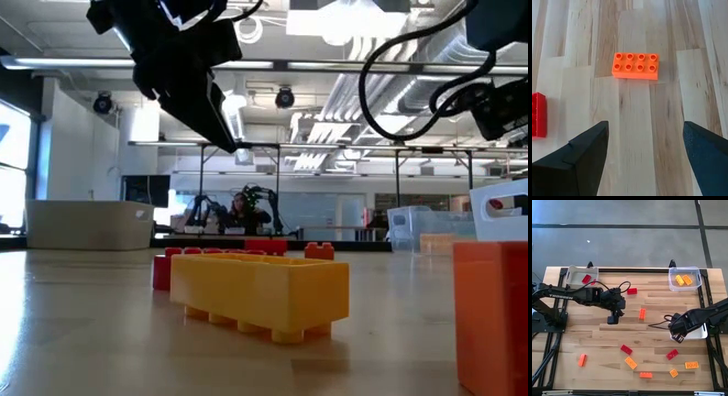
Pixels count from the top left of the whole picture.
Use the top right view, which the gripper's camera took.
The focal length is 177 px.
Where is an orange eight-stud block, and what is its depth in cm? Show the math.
Pixel: (635, 66)
Opposite edges: (613, 65), (658, 67)
Size in pixels = √((658 - 613)² + (67 - 65)²) = 45 px
Actual size ≈ 6.3 cm
Distance from the camera = focal length × actual size / size in pixels = 177 × 6.3 / 45 = 24.8 cm
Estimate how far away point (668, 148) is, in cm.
22.6
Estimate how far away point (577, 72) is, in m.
0.28
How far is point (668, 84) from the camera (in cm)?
25.0
